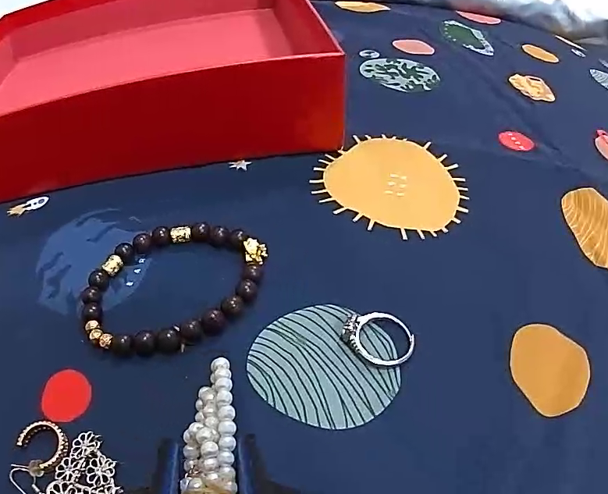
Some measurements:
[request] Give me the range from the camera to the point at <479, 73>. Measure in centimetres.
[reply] Estimated at 30.6 centimeters.
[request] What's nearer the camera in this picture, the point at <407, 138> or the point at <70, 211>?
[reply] Looks like the point at <70, 211>.
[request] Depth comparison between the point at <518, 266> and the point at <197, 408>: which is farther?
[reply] My answer is the point at <518, 266>.
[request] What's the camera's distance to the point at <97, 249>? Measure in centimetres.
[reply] I'd say 18.6 centimeters.
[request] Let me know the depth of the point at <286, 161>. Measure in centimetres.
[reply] Somewhere near 22.3 centimeters.
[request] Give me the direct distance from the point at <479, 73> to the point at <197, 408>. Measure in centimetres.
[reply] I'd say 28.9 centimeters.
